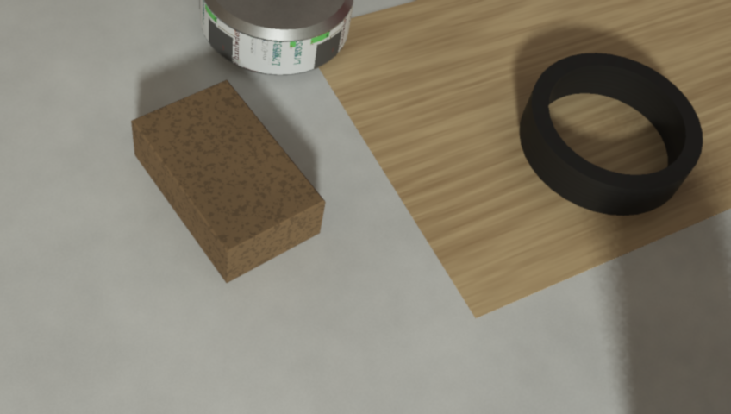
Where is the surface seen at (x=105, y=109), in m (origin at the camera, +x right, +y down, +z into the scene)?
(-0.136, -0.051, 0.477)

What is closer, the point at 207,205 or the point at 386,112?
the point at 207,205

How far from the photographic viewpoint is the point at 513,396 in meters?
0.418

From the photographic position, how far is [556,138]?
0.477 m

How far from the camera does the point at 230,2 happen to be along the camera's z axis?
0.484m

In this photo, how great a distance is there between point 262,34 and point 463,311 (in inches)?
6.99

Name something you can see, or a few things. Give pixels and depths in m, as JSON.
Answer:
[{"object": "box", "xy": [228, 179], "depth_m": 0.428}]

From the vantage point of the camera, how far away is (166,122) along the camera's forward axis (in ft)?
1.449

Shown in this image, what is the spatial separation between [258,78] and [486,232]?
0.152 m

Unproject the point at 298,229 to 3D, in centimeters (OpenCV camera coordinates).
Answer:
(-3.2, 1.1, 43.4)

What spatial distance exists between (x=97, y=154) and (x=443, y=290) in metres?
0.186

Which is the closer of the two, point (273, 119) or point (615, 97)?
point (273, 119)

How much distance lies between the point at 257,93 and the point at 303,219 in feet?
0.332

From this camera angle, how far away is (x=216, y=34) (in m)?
0.494

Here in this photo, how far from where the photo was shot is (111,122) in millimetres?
473

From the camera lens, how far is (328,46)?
1.639 feet

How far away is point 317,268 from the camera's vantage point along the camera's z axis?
1.448ft
